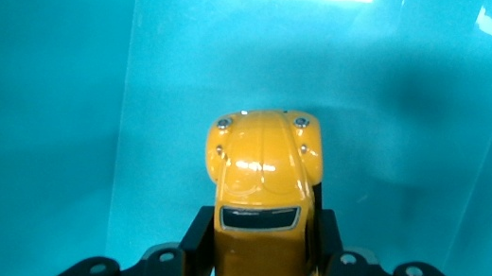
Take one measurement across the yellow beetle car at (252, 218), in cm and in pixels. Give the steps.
Real size ~ 3.7 cm
Opposite edges: (214, 218), (312, 218)
Apparent size = 312 - 214 = 98 px
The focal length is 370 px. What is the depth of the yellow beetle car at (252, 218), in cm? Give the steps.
Depth = focal length * real size / apparent size = 370 * 3.7 / 98 = 14.0 cm
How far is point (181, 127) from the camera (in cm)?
24.0
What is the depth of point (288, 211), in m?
0.136
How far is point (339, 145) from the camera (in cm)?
22.7
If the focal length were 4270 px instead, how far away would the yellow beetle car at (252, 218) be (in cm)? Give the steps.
Depth = focal length * real size / apparent size = 4270 * 3.7 / 98 = 161.2 cm
